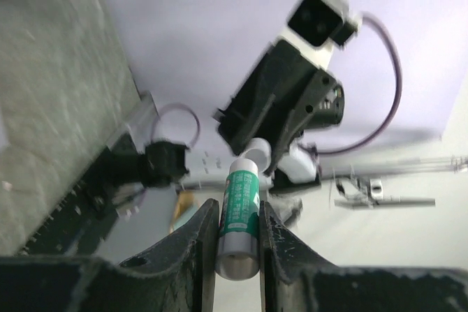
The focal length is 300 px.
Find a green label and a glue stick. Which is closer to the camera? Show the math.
Green label: pixel (242, 188), depth ≈ 15.4 cm
Glue stick: pixel (237, 257), depth ≈ 7.9 cm
Comparison: 7.9 < 15.4
Closer: glue stick
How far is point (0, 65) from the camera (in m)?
0.373
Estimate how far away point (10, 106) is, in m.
0.381
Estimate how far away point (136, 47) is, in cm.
73.8
